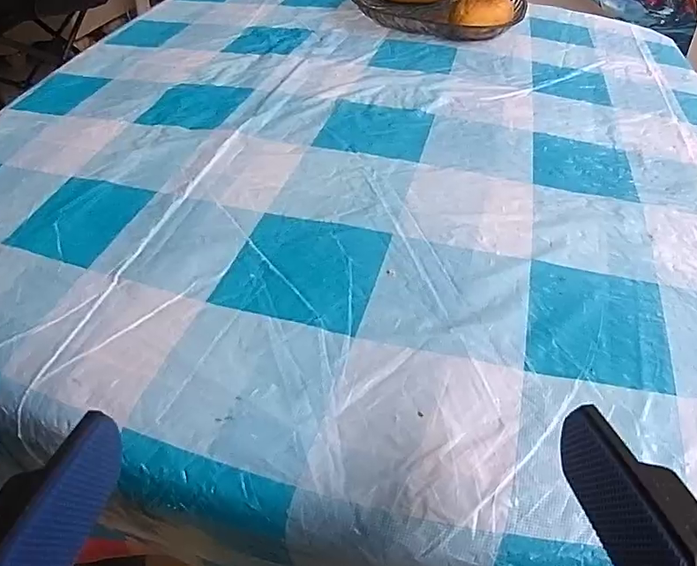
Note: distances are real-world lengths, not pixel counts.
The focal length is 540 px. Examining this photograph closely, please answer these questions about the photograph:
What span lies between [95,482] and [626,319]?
0.176 metres

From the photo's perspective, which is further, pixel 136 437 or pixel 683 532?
pixel 136 437

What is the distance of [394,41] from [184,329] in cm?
28.9

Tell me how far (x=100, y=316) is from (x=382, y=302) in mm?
100

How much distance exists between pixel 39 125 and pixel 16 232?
0.112 metres

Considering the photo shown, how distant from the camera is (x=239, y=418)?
152 millimetres

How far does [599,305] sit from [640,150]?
13.8cm

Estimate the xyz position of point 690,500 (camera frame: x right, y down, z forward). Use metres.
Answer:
(0.054, 0.035, 0.069)

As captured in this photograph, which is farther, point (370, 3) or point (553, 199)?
point (370, 3)

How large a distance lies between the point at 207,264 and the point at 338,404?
7.9cm

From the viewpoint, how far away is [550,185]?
24.2cm

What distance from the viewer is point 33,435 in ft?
0.494

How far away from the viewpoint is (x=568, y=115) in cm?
29.5

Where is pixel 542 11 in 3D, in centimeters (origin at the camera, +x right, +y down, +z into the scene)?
(18.5, -25.6, 44.5)

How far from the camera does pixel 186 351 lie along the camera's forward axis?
170 millimetres

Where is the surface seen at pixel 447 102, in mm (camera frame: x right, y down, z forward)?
(58, -105, 303)

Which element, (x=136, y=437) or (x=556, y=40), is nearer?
(x=136, y=437)

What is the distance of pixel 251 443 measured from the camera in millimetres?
146

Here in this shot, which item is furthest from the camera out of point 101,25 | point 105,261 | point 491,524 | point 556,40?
point 101,25

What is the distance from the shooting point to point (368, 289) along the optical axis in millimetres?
192

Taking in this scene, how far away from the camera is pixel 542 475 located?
0.451ft

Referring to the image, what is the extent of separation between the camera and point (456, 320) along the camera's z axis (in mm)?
181

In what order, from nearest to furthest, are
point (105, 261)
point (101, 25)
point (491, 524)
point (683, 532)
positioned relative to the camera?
point (683, 532)
point (491, 524)
point (105, 261)
point (101, 25)
